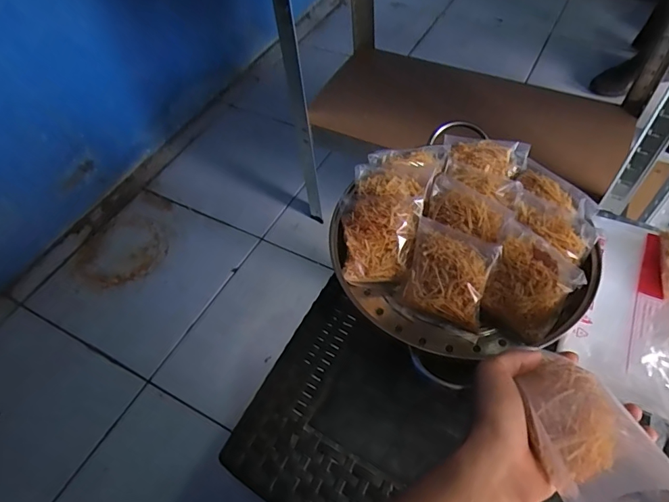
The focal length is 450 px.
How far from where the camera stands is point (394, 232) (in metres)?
0.464

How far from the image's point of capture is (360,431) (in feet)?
1.332

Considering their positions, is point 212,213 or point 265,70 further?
point 265,70

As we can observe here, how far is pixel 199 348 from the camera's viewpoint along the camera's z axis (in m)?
0.938

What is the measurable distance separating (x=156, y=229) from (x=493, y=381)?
978 millimetres

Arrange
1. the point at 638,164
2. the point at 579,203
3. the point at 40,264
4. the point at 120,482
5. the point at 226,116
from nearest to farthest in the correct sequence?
the point at 579,203
the point at 638,164
the point at 120,482
the point at 40,264
the point at 226,116

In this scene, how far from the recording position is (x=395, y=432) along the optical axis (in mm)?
405

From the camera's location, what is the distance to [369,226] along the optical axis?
464 millimetres

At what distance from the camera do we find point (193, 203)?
1212mm

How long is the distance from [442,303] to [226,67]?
1.289 meters

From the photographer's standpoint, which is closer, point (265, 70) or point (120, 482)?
point (120, 482)

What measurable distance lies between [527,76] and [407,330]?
1.243 meters

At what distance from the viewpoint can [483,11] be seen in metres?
1.629

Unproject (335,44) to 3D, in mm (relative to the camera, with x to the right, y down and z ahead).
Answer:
(6, -767, 1668)

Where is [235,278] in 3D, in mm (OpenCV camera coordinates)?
(-225, 63, 1031)

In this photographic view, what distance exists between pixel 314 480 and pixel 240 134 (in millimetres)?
1099

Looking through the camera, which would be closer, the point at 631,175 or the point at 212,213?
the point at 631,175

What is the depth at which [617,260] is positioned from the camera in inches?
18.51

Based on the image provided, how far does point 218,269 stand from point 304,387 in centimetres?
68.1

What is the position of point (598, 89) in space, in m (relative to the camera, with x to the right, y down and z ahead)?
(0.822, -0.501, 1.363)

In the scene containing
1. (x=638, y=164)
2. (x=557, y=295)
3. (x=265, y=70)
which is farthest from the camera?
(x=265, y=70)

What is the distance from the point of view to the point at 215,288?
104.7 cm

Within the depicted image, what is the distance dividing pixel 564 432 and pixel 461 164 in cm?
30.4
